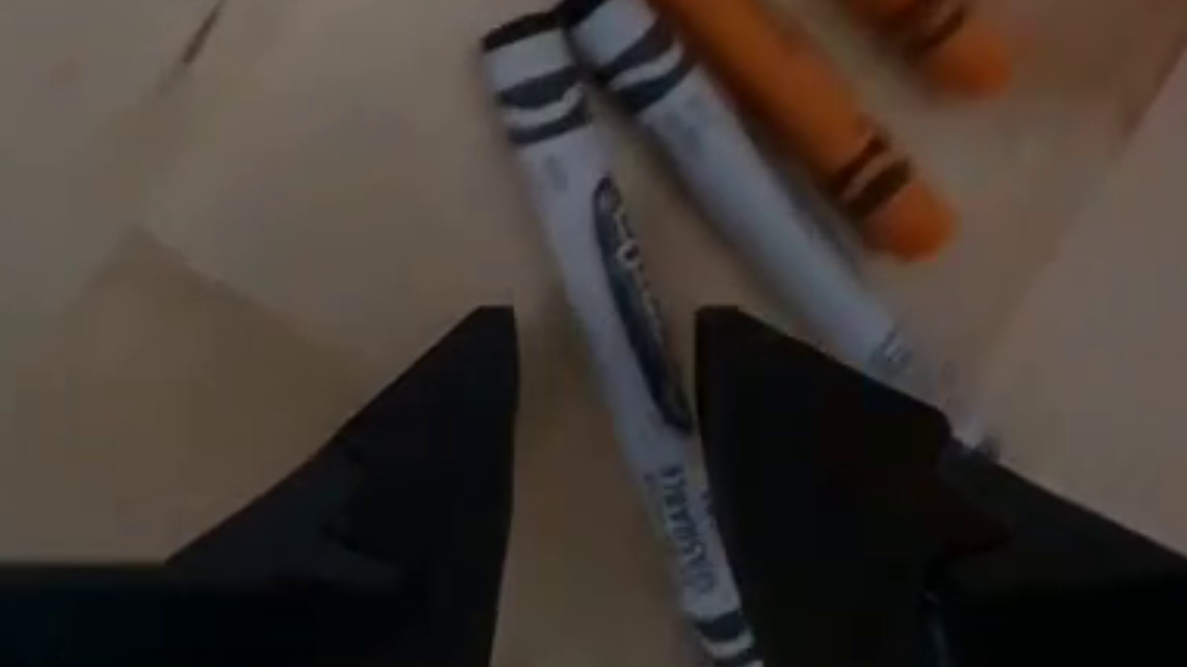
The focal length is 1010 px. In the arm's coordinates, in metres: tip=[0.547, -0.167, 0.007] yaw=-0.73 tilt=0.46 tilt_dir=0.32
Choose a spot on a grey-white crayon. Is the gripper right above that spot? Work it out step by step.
Grey-white crayon: at (627, 307)
Where the gripper would land: (614, 360)
Offset right in the picture ≈ 0.000 m
Offset up in the picture ≈ 0.006 m
Picture right, in the arm's axes = (cos(yaw), sin(yaw)) = (cos(-0.73), sin(-0.73)) = (0.745, -0.667)
Picture up, in the arm's axes = (-sin(yaw), cos(yaw)) = (0.667, 0.745)
Move = offset right × picture right + offset up × picture up = 0.000 × (0.745, -0.667) + 0.006 × (0.667, 0.745) = (0.004, 0.004) m
New position = tip + move = (0.547, -0.167) + (0.004, 0.004) = (0.551, -0.163) m
Length of the move = √(0.004² + 0.004²) = 0.006 m
Lined up (within 0.02 m)? 0.006 < 0.02, so yes
